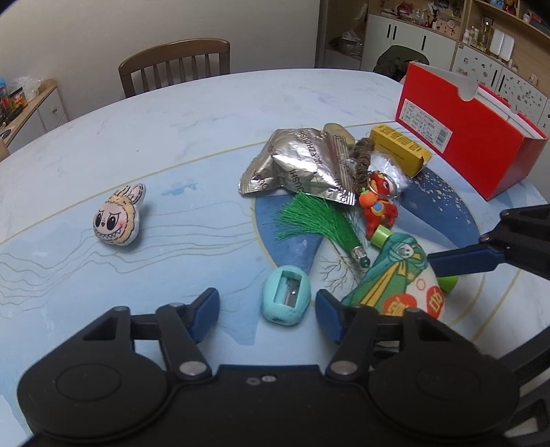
Relative to the camera, the green tassel seen at column 316, row 220 sits at a depth of 210 mm.
The estimated distance from the green tassel seen at column 316, row 220 to the sachet seen at column 395, row 282 is 93 mm.
In this image, the depth of the rabbit-faced toy seen at column 118, row 217 is roughly 176 mm.
